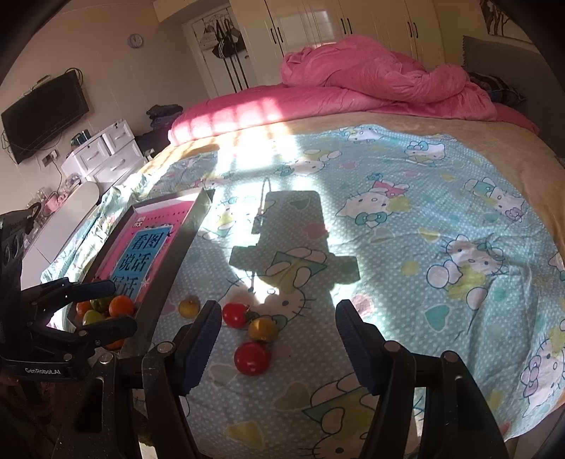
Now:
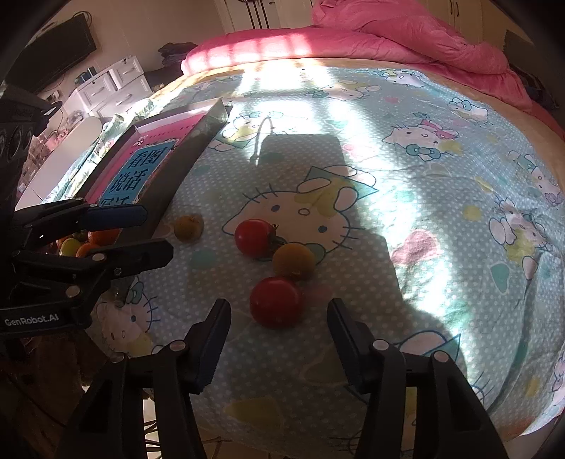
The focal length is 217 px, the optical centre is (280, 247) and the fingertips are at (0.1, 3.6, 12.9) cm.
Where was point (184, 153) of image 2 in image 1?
[179, 241]
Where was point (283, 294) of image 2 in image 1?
[254, 353]
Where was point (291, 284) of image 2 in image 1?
[260, 346]
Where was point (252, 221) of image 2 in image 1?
[233, 303]
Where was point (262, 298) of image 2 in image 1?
[241, 357]
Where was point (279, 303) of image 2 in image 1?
[251, 359]
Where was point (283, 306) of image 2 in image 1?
[254, 361]
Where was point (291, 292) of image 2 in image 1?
[260, 352]
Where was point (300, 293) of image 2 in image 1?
[267, 352]
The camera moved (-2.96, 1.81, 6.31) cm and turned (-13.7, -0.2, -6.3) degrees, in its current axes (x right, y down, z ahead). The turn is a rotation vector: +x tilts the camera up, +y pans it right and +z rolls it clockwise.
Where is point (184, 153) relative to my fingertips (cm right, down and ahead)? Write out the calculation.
Match in image 1: (179, 241)
Lens distortion: too large to triangulate
Depth by eye ≈ 21.2 cm
Right of the camera ≈ -10.8 cm
Down from the camera ≈ -10.6 cm
Offset = (right, down, depth) − fingertips = (-10.8, -10.6, 21.2) − (0.1, 3.6, 12.9) = (-10.9, -14.2, 8.3) cm
Would closing now pinch that exact spot? no
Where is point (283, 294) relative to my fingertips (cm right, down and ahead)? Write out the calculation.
Match in image 1: (254, 353)
Lens distortion: too large to triangulate
Depth by eye ≈ 11.4 cm
Right of the camera = (x − centre x) × depth / focal length = (283 − 280) × 11.4 / 217 = 0.2 cm
Down from the camera = (y − centre y) × depth / focal length = (294 − 247) × 11.4 / 217 = 2.5 cm
Offset = (right, down, depth) − fingertips = (0.2, 2.5, 11.4) − (0.1, 3.6, 12.9) = (0.1, -1.1, -1.5) cm
Would closing now pinch that exact spot? maybe
